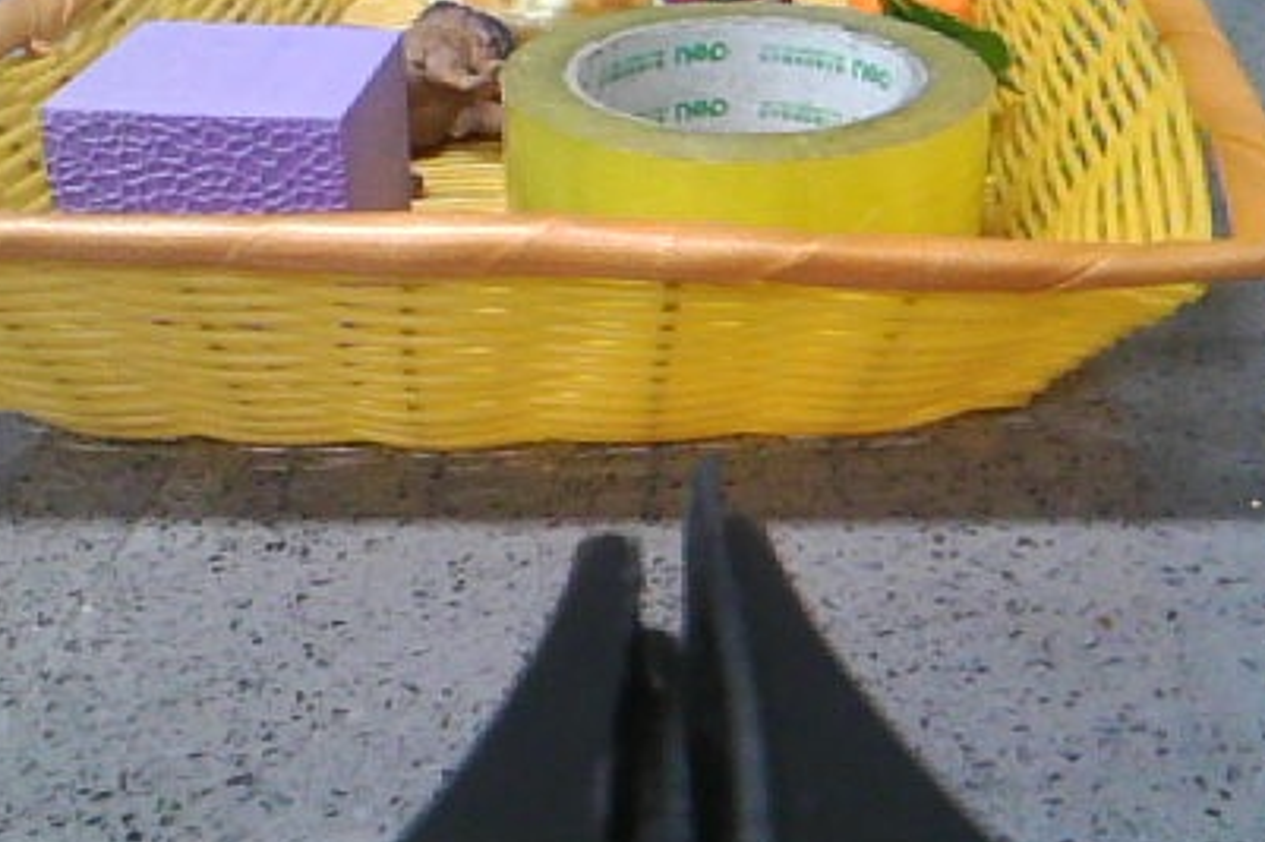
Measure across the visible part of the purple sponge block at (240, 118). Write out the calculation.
True size ≈ 7.6 cm
Endpoints: (45, 118), (405, 118)
Size in pixels = 405 - 45 = 360 px
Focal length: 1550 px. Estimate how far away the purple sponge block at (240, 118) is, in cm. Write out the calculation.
Depth = focal length × true size / size in pixels = 1550 × 7.6 / 360 = 32.7 cm
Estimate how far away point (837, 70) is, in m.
0.381
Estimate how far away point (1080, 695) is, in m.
0.242
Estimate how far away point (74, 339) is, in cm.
30.1
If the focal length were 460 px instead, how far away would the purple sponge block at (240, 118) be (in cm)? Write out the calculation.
Depth = focal length × true size / size in pixels = 460 × 7.6 / 360 = 9.7 cm
